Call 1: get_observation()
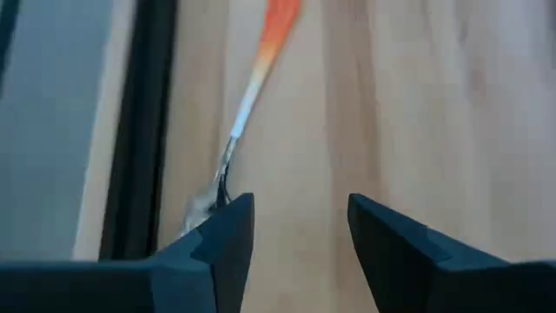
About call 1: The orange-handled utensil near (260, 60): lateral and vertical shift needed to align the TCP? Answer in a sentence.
It needs 24 millimeters left and 53 millimeters up.

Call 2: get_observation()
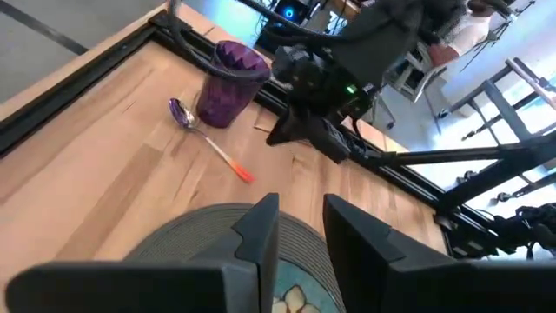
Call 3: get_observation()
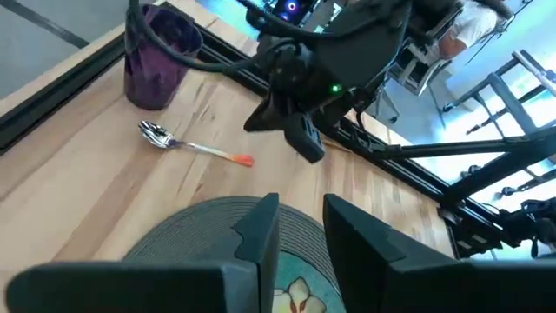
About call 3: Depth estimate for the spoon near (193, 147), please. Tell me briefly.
Somewhere near 403 millimeters.

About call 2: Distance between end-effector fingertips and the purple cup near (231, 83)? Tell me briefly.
roughly 319 millimeters

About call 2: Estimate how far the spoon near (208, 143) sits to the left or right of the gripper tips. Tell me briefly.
Looks like 121 millimeters left.

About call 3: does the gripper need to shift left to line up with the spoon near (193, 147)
Yes

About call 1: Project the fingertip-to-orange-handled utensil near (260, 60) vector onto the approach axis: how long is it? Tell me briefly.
98 millimeters in the pointing direction.

